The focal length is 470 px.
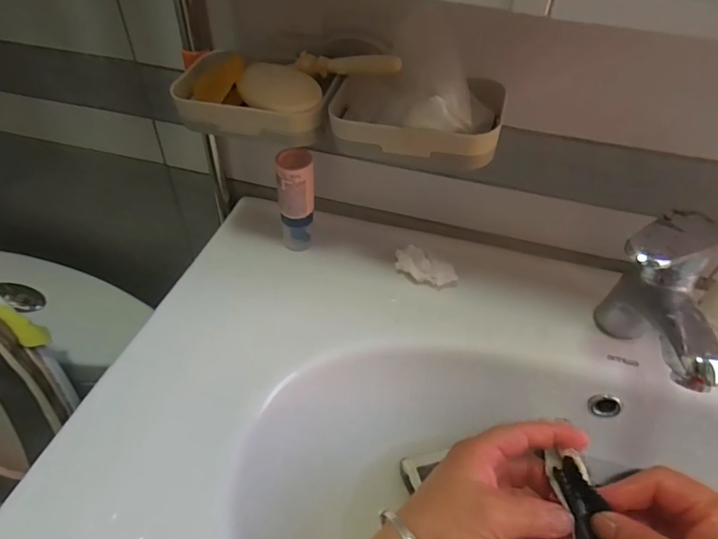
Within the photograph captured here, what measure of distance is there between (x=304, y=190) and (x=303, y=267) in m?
0.088

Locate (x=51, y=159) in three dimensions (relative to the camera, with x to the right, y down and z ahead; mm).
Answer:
(-440, -158, 667)

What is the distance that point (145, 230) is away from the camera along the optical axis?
26.17 inches

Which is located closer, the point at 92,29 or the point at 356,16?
the point at 356,16

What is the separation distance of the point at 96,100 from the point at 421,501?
52.7 cm

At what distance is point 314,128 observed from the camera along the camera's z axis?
0.362m

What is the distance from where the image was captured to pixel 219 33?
429 mm

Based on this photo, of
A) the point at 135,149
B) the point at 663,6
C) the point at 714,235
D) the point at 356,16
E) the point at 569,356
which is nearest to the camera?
the point at 663,6

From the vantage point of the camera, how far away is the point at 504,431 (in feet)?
0.980

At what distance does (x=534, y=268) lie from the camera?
497mm

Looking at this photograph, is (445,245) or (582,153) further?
(445,245)

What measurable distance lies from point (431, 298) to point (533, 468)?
0.189 meters

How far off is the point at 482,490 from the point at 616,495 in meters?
0.082

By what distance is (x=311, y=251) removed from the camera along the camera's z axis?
19.85 inches

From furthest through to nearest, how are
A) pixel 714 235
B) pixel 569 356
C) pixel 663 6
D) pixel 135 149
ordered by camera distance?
pixel 135 149
pixel 569 356
pixel 714 235
pixel 663 6

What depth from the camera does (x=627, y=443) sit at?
0.451 m

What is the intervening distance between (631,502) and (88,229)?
79.1 centimetres

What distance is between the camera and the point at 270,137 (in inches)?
14.52

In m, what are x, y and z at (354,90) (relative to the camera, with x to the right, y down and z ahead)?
(-0.003, -0.142, 0.370)

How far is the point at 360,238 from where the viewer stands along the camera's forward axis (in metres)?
0.513

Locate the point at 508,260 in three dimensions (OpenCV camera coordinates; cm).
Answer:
(16.1, -1.0, 50.5)

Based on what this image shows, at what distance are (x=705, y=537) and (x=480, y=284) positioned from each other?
27.8cm
